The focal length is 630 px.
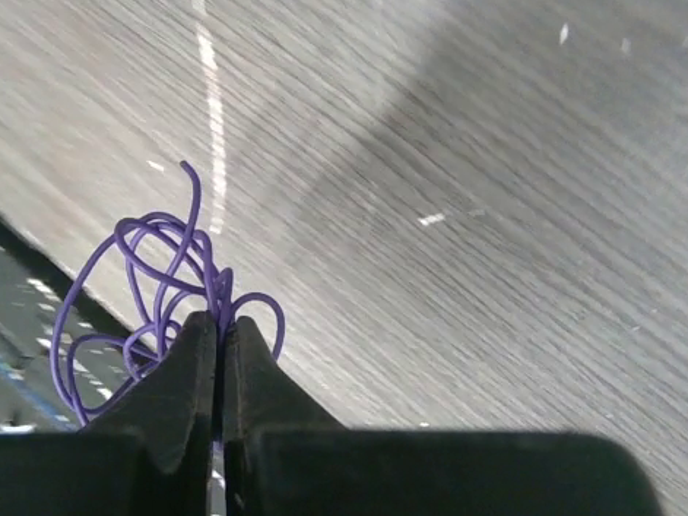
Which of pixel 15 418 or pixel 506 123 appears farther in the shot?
pixel 15 418

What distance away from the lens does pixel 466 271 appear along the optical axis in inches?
7.58

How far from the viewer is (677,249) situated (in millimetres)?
174

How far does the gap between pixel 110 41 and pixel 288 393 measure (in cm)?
15.5

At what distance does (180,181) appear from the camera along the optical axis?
211 millimetres

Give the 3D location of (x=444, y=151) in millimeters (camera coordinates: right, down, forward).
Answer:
(27, -29, 181)

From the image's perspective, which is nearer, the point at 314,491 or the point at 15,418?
the point at 314,491

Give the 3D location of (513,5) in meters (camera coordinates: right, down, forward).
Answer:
(0.040, -0.062, 0.162)

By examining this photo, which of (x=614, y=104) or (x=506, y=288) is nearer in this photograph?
(x=614, y=104)

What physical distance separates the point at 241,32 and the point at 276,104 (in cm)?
2.3

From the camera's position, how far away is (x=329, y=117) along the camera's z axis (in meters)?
0.187

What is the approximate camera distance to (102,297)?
0.797 feet

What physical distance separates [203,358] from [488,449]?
0.080m

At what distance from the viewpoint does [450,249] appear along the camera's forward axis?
0.192 meters

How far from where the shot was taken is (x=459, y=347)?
0.203 metres

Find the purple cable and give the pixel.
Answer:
[135, 275]

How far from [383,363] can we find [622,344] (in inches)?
2.70

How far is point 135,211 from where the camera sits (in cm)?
22.1
